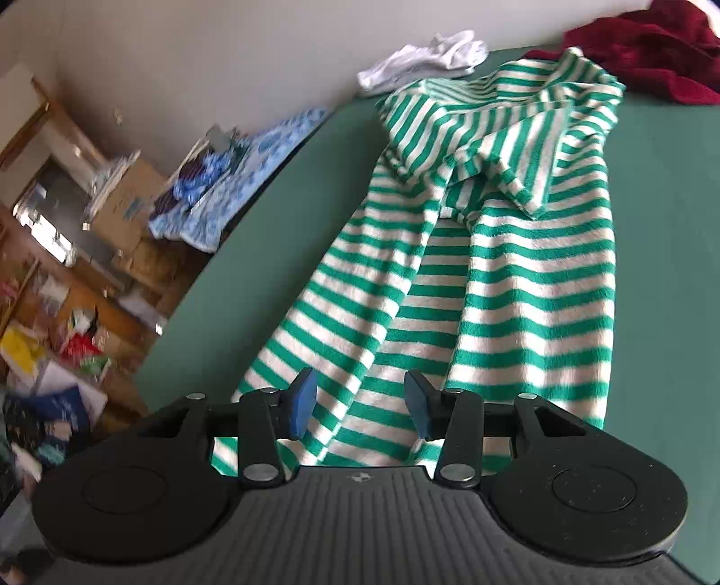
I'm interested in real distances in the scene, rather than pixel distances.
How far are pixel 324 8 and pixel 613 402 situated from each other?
2.776 ft

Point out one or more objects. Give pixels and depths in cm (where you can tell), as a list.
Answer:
- blue patterned cloth (243,176): 71.3 cm
- dark red garment (657,50)
- green-and-white striped garment (486,252): 22.7 cm
- green table (288,234): 40.7 cm
- white cloth (423,59): 47.7 cm

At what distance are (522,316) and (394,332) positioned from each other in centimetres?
9.1

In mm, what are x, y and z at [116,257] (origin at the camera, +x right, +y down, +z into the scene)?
(-1105, -163, 1218)

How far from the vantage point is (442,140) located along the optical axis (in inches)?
12.16

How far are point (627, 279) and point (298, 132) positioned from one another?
0.752 m

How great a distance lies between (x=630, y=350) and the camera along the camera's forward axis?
0.146 m

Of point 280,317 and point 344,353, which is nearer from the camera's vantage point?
point 344,353

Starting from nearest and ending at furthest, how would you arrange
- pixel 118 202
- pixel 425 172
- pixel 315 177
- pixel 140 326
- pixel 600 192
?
pixel 600 192
pixel 425 172
pixel 315 177
pixel 118 202
pixel 140 326

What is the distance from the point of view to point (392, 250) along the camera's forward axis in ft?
0.891

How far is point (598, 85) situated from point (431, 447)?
374 mm

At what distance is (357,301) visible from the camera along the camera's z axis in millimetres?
263

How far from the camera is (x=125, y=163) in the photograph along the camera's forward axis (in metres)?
1.096

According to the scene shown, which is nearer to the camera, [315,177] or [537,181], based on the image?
[537,181]

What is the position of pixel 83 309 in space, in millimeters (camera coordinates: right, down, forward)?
(-1891, 107, 1698)

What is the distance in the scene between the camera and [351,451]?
0.652 feet

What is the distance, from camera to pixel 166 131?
3.931 feet

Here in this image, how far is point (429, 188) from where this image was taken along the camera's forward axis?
0.277 m
